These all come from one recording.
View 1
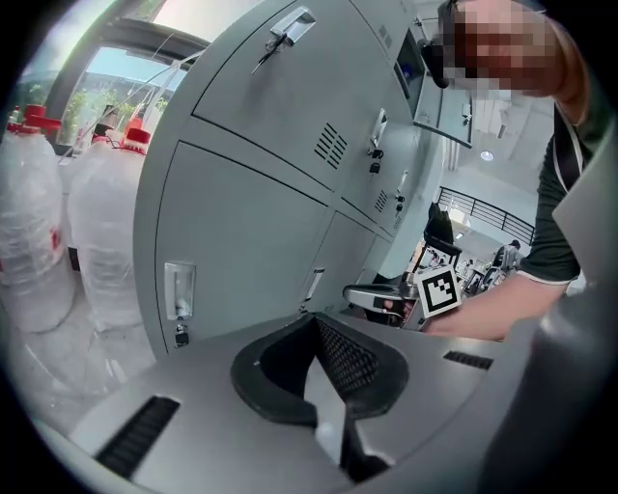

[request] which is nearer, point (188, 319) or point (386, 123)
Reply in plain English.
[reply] In the depth comparison of point (188, 319) and point (386, 123), the closer one is point (188, 319).
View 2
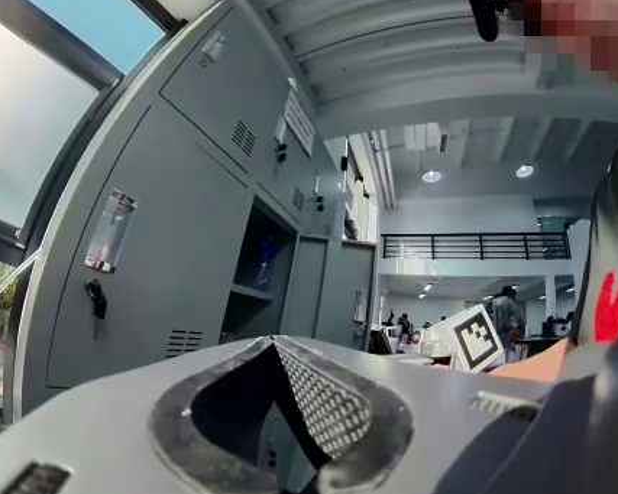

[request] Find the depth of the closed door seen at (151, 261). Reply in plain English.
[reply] The camera is separated from the closed door seen at (151, 261) by 0.263 metres.
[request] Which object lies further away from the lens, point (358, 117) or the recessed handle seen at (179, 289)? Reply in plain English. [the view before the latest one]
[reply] Comparing point (358, 117) with the recessed handle seen at (179, 289), the object at greater depth is point (358, 117).
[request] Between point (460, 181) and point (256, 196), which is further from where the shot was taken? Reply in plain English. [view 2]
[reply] Between point (256, 196) and point (460, 181), the greater distance from the camera belongs to point (460, 181).
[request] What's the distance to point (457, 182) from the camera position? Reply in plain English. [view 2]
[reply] The camera sees point (457, 182) at a depth of 6.083 metres.
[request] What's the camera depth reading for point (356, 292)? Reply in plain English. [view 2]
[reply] Looking through the camera, point (356, 292) is about 0.666 metres away.
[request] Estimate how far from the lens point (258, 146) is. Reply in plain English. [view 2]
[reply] From the lens, point (258, 146) is about 0.494 metres away.
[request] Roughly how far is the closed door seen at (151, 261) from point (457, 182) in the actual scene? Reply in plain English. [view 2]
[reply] The Euclidean distance from the closed door seen at (151, 261) to point (457, 182) measures 7.808 metres.
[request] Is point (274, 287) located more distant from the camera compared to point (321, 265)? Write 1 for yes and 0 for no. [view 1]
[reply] 0
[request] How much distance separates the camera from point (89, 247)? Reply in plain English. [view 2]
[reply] Along the camera's viewing axis, point (89, 247) is 0.181 metres out.
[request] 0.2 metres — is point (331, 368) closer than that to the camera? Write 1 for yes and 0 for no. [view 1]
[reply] 1
